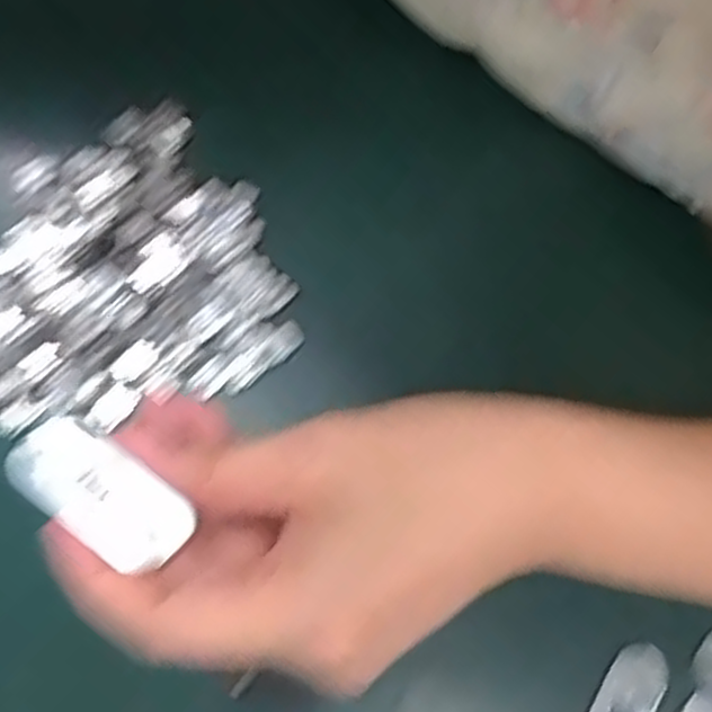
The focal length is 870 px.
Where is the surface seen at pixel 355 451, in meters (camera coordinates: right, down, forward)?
(0.000, 0.024, 0.221)

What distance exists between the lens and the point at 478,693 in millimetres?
282

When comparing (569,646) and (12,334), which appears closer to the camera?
(569,646)

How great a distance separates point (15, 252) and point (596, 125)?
217 mm

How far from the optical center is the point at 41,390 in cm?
31.5

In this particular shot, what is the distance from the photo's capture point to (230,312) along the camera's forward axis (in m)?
0.321

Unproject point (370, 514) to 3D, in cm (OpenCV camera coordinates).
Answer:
(0.3, 3.8, 21.0)

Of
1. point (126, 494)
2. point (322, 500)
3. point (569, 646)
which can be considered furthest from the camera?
point (569, 646)

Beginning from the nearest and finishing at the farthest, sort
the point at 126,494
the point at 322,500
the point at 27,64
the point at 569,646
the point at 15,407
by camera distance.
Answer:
the point at 322,500 → the point at 126,494 → the point at 569,646 → the point at 15,407 → the point at 27,64

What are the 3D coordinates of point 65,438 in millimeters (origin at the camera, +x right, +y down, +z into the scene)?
(-78, 22, 239)

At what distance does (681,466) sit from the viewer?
0.741ft

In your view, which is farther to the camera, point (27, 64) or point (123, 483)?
point (27, 64)

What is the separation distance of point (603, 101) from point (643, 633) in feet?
0.600

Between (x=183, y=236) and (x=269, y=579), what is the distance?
162mm

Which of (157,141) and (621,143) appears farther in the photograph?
(157,141)

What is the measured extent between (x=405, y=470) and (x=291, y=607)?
4.4 centimetres

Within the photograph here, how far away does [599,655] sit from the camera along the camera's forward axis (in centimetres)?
28.2

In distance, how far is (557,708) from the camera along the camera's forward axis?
27.8 cm

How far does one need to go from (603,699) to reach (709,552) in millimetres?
78

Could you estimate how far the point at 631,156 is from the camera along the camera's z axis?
31.0 cm

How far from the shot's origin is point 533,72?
31.9 cm

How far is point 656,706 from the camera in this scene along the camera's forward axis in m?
0.273

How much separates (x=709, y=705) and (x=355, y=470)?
0.502 ft
